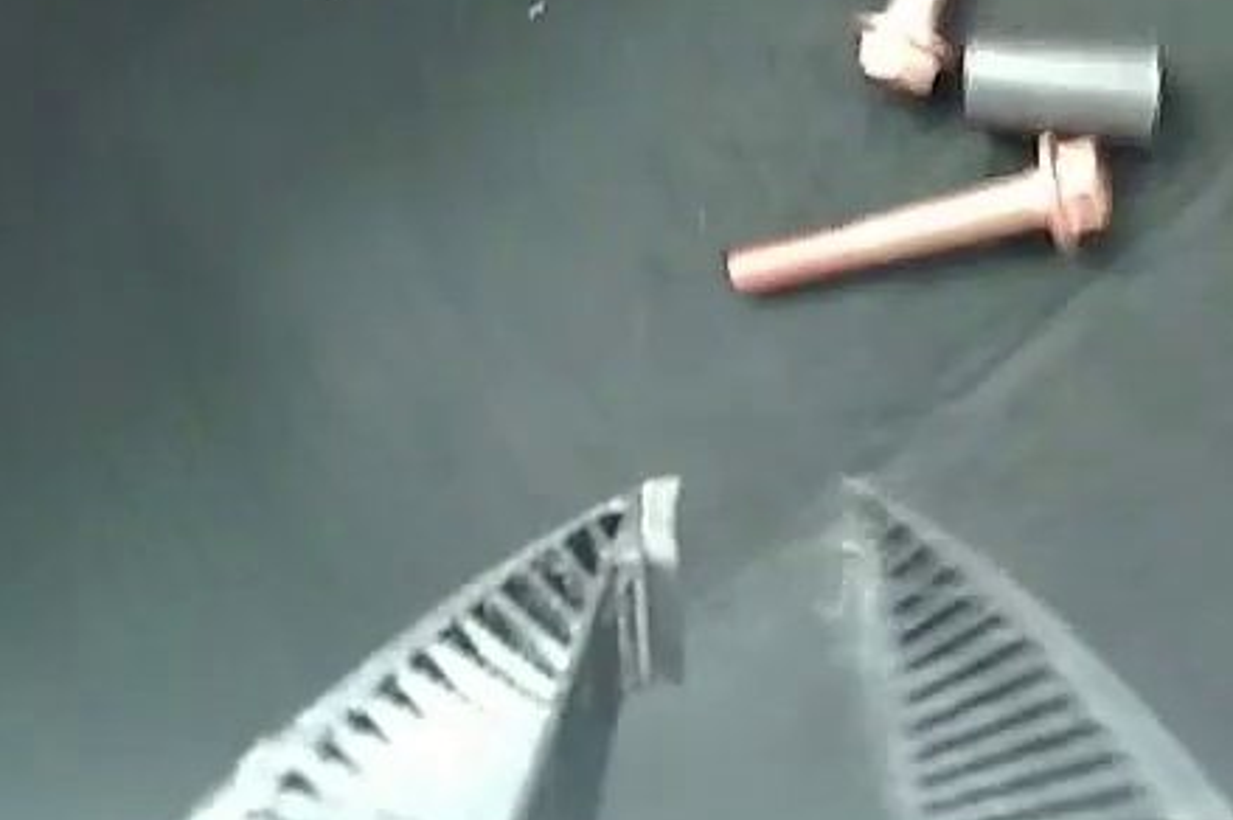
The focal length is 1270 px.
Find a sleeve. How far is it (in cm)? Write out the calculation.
Position in the image: (1057, 88)
Endpoints: (1059, 134), (1064, 44)
Span in pixels = √((1064 − 1059)² + (134 − 44)²) = 90 px
Physical span ≈ 1.5 cm
Distance from the camera = focal length × physical span / span in pixels = 1270 × 1.5 / 90 = 21.2 cm
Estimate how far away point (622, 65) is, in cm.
25.7
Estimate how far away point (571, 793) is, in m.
0.099
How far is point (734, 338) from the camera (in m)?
0.253
